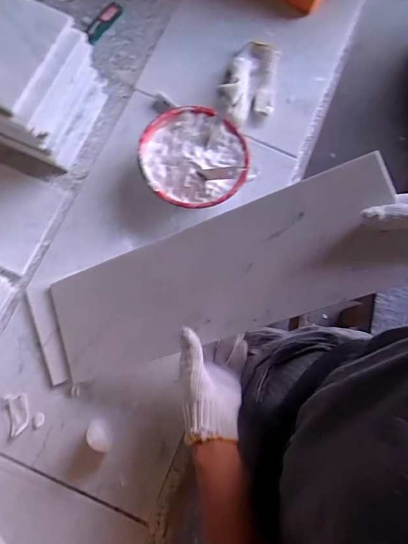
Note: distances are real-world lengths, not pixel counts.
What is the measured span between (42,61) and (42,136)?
0.089 meters

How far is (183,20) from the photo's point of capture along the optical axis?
702 mm

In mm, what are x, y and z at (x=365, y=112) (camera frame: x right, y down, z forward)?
(596, -587, 1531)

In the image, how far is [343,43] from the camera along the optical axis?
74.0 centimetres

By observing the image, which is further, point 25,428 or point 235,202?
point 235,202

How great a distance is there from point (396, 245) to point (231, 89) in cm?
35.5

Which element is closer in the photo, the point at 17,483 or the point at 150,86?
the point at 17,483

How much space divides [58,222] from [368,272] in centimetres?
44.9

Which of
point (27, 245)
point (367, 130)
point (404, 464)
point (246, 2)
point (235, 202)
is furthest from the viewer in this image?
point (367, 130)

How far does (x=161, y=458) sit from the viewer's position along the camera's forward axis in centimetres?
52.5

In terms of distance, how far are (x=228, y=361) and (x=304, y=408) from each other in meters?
0.146

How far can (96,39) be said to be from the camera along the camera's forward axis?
0.698 metres

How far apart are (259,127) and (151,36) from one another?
254 mm

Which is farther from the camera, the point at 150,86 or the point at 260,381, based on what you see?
the point at 150,86

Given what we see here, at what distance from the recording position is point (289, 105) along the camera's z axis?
2.273 feet

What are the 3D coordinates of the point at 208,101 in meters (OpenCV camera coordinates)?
(0.004, -0.270, 0.639)

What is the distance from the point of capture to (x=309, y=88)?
71.2 cm

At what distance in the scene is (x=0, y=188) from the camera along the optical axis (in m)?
0.598

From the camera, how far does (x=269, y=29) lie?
2.397 feet

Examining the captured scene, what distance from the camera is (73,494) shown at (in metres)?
0.495

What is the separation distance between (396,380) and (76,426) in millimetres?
427

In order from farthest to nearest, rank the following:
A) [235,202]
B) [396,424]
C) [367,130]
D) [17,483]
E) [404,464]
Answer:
[367,130] → [235,202] → [17,483] → [396,424] → [404,464]

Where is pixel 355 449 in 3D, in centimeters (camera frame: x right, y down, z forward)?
(10.0, 11.8, 25.2)
